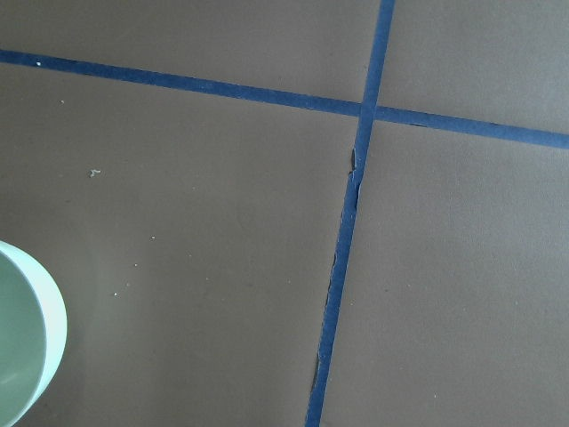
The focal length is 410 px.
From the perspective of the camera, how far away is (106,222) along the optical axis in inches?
12.15

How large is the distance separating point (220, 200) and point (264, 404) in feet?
0.498

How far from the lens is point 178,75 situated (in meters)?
0.305

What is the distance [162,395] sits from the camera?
0.305 m

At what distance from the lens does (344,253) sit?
0.296 meters

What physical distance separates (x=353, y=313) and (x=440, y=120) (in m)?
0.151

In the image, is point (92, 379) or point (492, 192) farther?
point (92, 379)

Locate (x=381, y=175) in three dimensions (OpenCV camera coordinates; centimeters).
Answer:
(6.9, -2.6, 29.4)

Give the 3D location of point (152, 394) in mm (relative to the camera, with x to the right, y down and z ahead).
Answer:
(-99, 136, 305)

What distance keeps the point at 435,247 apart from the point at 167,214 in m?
0.195

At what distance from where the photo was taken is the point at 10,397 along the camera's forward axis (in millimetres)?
283

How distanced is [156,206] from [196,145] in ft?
0.180

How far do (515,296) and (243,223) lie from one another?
0.199 m

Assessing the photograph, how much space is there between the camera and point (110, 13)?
30.9cm

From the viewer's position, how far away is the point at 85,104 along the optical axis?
1.018 ft

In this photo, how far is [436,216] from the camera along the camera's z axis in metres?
0.291

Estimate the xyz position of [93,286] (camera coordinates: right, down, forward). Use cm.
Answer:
(-14.4, 5.6, 30.9)

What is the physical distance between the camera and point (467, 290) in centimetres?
29.0

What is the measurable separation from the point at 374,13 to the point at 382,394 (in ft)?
0.895
